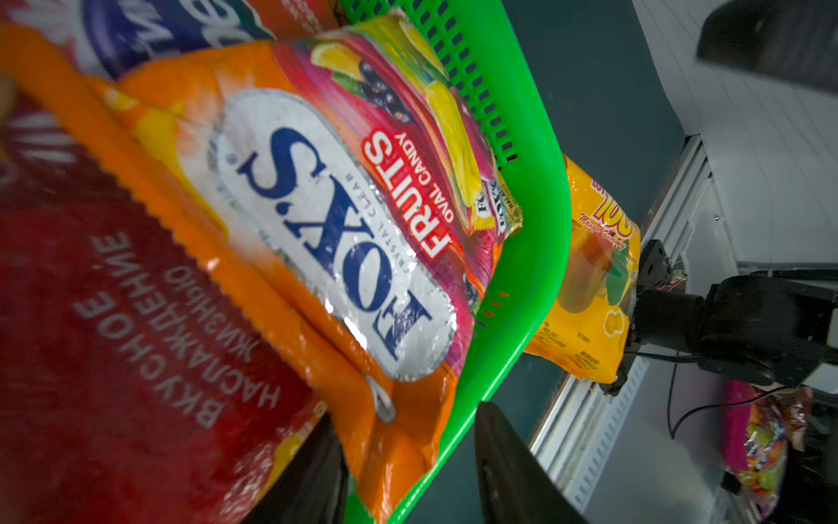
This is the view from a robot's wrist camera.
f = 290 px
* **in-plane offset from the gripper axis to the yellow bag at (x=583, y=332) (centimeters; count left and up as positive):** -12.3, -5.6
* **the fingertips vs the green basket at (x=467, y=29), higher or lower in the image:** lower
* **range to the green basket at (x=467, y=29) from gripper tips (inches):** 6.3
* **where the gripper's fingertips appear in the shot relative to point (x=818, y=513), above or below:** above
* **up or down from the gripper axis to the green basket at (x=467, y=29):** up
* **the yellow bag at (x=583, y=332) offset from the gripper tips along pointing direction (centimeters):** 10.5
